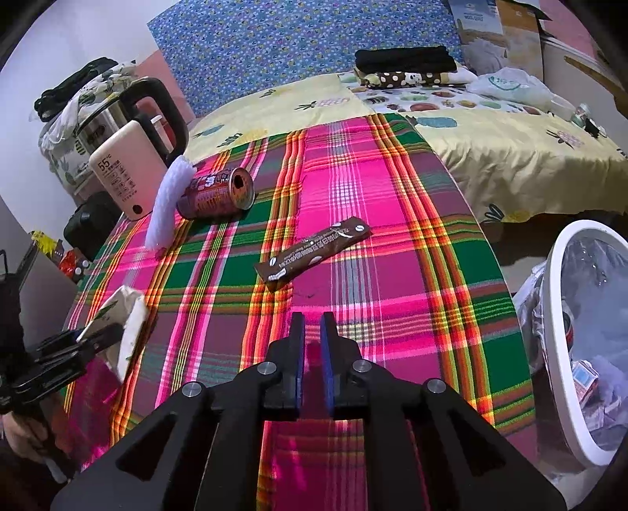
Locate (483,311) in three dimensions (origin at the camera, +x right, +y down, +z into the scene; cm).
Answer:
(11.0, 3.2, 12.0)

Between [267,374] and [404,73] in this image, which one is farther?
[404,73]

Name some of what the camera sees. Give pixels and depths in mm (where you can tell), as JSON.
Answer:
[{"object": "brown snack wrapper", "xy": [312, 249], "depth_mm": 183}, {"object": "white foam net sleeve", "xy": [168, 204]}, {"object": "white bin", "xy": [557, 353]}, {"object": "red can", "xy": [216, 193], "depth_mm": 222}]

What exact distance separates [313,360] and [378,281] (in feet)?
0.220

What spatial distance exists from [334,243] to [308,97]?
902 millimetres

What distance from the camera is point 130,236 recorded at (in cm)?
31.9

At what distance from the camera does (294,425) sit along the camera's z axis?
0.367 ft

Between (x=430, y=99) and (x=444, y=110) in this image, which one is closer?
(x=444, y=110)

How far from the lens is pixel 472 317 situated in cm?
12.1

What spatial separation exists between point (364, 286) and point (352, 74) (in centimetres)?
118.1

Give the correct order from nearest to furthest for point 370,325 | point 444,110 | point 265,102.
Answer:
point 370,325 < point 444,110 < point 265,102

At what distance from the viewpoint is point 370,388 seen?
0.221 feet

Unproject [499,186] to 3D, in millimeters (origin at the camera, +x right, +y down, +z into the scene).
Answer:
(419, -160, 388)

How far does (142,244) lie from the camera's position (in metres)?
0.286

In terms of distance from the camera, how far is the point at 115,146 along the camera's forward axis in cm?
25.2

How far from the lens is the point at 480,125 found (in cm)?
40.5

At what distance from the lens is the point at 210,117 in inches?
40.45

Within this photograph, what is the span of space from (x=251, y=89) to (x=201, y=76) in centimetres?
31.7
